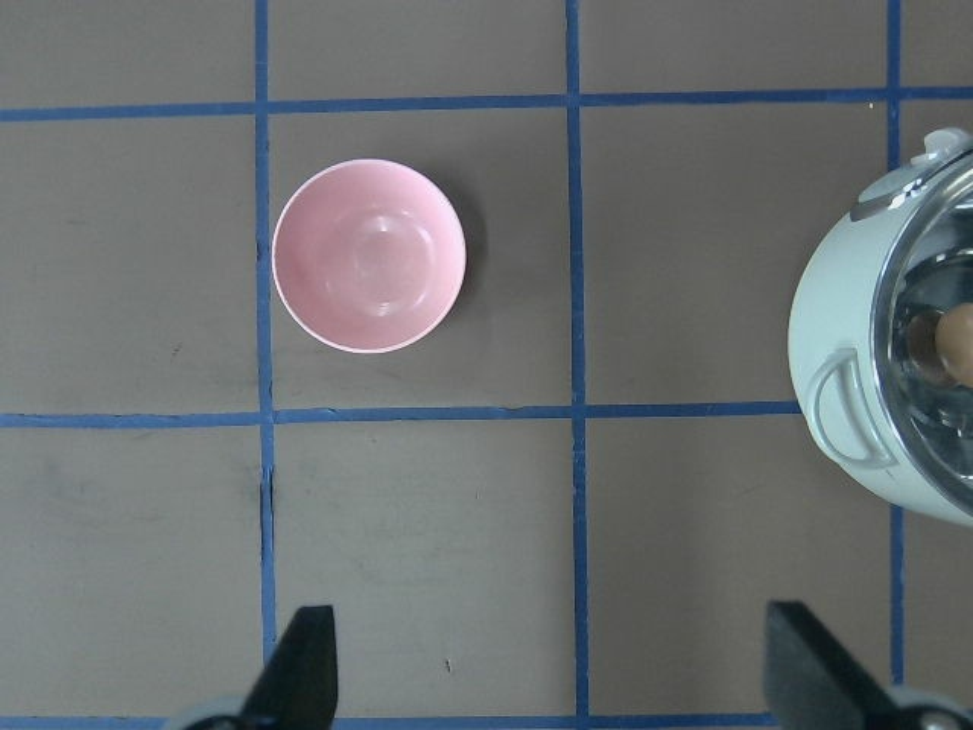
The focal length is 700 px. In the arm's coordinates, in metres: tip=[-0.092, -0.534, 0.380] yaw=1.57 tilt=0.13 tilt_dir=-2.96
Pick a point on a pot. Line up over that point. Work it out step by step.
Pot: at (879, 335)
Where the gripper would land: (519, 451)
Offset right in the image ≈ 0.205 m
Offset up in the image ≈ 0.077 m
Image right, in the arm's axes = (cos(yaw), sin(yaw)) = (cos(1.57), sin(1.57)) = (0.001, 1.000)
Image up, in the arm's axes = (-sin(yaw), cos(yaw)) = (-1.000, 0.001)
Move = offset right × image right + offset up × image up = 0.205 × (0.001, 1.000) + 0.077 × (-1.000, 0.001) = (-0.077, 0.205) m
Target = tip + move = (-0.092, -0.534) + (-0.077, 0.205) = (-0.169, -0.329) m
Length of the move = √((-0.077)² + 0.205²) = 0.219 m
Lined up before the move (within 0.02 m)? 0.219 ≥ 0.02, so no
